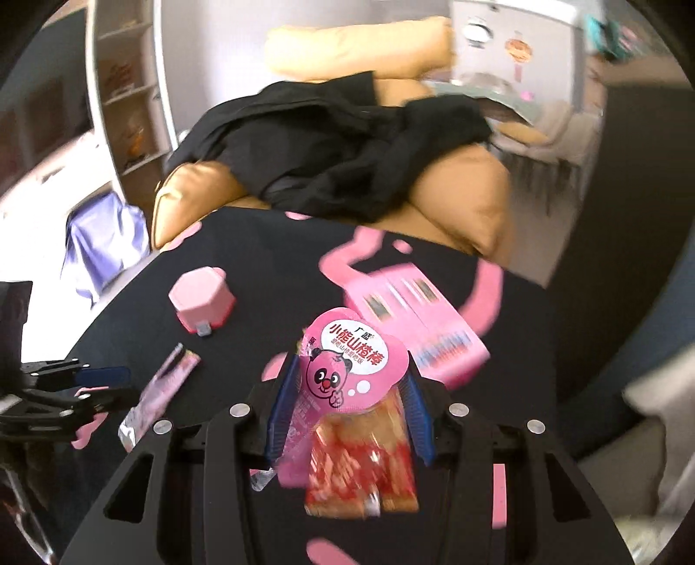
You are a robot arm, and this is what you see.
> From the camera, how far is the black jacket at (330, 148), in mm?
475 mm
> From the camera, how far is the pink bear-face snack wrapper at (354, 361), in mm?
111 mm
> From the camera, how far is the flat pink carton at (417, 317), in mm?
199 mm
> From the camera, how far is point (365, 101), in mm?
589 mm
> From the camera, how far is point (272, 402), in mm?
80 mm
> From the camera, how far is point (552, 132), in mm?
1165 mm
